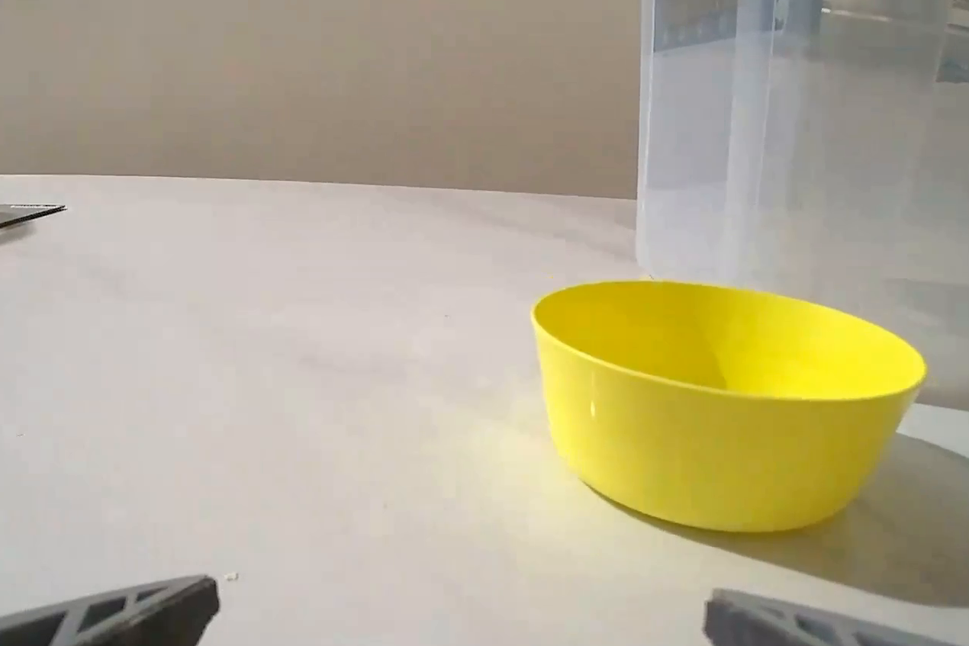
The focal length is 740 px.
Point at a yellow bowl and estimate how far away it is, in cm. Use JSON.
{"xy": [708, 406], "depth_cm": 17.7}
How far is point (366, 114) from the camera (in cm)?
113.5
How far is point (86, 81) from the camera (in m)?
1.126
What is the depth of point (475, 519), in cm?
20.7
